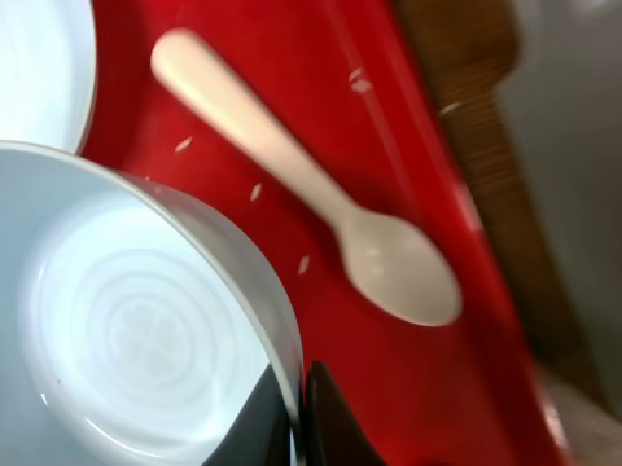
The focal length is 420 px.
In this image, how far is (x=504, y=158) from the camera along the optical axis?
182 millimetres

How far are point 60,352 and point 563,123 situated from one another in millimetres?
201

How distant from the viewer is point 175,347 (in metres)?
0.149

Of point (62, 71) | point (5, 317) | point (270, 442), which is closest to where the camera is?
point (270, 442)

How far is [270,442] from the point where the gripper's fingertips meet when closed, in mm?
35

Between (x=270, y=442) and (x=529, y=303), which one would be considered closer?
(x=270, y=442)

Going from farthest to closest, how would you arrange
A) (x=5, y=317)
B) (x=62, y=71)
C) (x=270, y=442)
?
(x=62, y=71) > (x=5, y=317) > (x=270, y=442)

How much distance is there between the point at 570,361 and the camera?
183 millimetres

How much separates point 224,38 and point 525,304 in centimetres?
17.2

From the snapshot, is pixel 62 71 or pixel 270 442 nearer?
pixel 270 442

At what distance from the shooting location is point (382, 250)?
173mm

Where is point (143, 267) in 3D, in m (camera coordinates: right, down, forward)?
(-0.058, 0.012, 0.143)

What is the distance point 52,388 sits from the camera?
15.0 centimetres

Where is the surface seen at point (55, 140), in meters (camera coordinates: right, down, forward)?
(-0.106, -0.038, 0.170)

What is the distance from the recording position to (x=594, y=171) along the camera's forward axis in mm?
147

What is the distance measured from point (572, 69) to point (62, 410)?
0.214m

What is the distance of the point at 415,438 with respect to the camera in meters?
0.180

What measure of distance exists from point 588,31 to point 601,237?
0.072 m

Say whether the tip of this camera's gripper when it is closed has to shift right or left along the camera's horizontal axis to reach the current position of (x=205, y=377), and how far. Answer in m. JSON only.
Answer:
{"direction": "left", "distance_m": 0.035}

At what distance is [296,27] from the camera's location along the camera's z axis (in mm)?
177

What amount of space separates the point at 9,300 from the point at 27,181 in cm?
4.7

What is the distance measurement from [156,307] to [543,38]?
164 millimetres

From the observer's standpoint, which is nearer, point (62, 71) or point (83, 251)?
point (83, 251)

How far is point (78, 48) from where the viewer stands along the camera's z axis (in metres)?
0.165

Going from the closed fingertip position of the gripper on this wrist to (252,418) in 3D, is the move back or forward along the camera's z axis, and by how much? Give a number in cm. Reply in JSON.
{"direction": "back", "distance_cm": 2.9}

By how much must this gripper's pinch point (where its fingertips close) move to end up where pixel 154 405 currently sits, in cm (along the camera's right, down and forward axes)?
(-5.4, 2.9, 5.7)

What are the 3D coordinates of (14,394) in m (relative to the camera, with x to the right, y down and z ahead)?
(-0.102, 0.055, 0.140)
